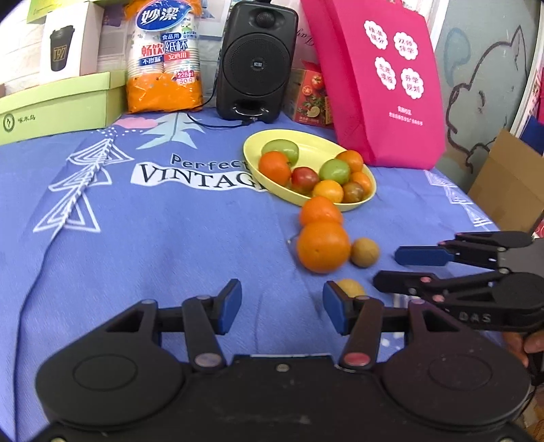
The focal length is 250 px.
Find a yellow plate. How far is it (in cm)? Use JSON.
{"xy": [316, 151], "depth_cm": 39.6}
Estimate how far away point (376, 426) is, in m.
0.04
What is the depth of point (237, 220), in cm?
23.3
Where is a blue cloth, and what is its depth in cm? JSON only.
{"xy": [104, 229], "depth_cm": 17.7}
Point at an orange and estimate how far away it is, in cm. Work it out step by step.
Pixel: (323, 247)
Endpoints: (296, 247), (350, 247)
Apparent size = 350 - 296 = 54 px
Actual size ≈ 4.2 cm
Distance = focal length · actual size / apparent size = 250 · 4.2 / 54 = 19.4 cm
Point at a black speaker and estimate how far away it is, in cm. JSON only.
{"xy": [257, 49], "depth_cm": 35.8}
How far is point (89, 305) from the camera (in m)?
0.12
